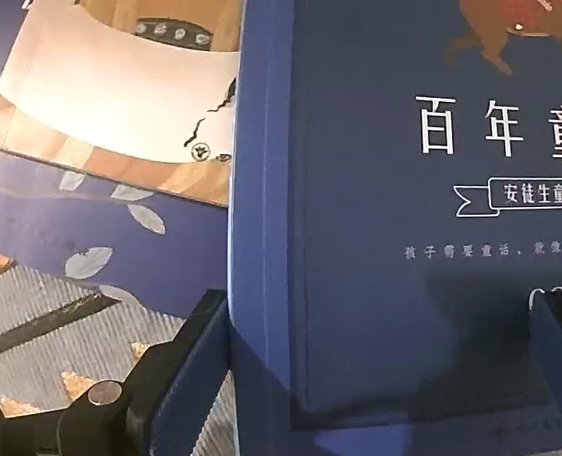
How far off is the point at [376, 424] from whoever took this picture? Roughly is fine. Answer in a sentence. I'd estimate 110 mm.
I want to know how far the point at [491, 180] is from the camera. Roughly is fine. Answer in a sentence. It's 115 mm away.
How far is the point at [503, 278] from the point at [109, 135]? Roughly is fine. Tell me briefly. 109 mm
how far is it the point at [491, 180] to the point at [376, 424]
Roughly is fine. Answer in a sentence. I'd say 69 mm.
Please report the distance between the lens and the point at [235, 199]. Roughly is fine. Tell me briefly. About 116 mm.
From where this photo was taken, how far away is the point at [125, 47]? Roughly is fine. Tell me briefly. 123 mm, roughly.
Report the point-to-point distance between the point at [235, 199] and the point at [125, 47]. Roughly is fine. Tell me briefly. ~55 mm
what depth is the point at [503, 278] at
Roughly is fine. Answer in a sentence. That's 112 mm.
